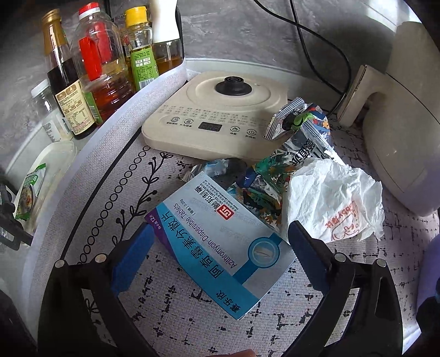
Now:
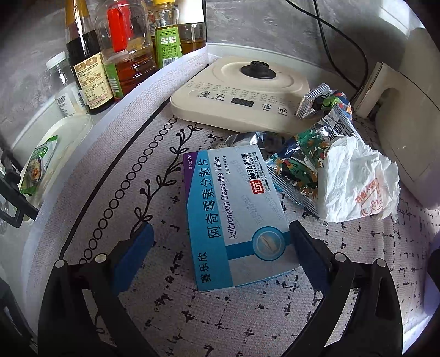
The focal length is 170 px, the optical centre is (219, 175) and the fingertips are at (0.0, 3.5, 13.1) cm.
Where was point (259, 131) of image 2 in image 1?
[223, 159]
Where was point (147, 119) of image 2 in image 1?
[124, 146]
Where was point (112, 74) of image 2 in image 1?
[90, 102]
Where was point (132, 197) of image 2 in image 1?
[110, 225]
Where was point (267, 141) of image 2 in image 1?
[233, 167]
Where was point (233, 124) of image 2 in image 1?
[199, 152]
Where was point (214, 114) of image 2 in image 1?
[181, 143]
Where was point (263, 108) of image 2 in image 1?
[230, 131]
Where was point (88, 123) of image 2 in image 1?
[72, 151]
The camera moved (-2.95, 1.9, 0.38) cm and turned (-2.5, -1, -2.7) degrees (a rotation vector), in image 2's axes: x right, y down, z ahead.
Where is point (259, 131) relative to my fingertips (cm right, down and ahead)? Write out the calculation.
In image 1: (223, 159)
Lens distortion: small
With the camera's turn undone = (223, 159) rotated by (2.5, 1, 2.7) degrees = (227, 152)
Shift in x = 227 - 259 = -32 px
Pixels from centre = 227 - 219 = 8 px
Depth = (focal length · move right - pixels from centre · move ahead) / shift = (170 · (-2.95) - 8 · 0.38) / (-32) = (-501.5 - 3.04) / (-32) = -504.54 / (-32) = 15.8 cm
Right of the camera ≈ 3.8 cm
Down from the camera ≈ -4.3 cm
From the fingertips = (right, down, depth) - fingertips = (3.8, -4.3, 15.8) - (0.0, 3.5, 13.1) = (3.8, -7.8, 2.7) cm
Between the fingers? no
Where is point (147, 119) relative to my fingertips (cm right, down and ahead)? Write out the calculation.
In image 1: (124, 146)
Lens distortion: too large to triangulate
Depth by eye ≈ 19.7 cm
Right of the camera ≈ -9.3 cm
Down from the camera ≈ -7.4 cm
From the fingertips = (right, down, depth) - fingertips = (-9.3, -7.4, 19.7) - (0.0, 3.5, 13.1) = (-9.3, -10.9, 6.6) cm
Between the fingers? no
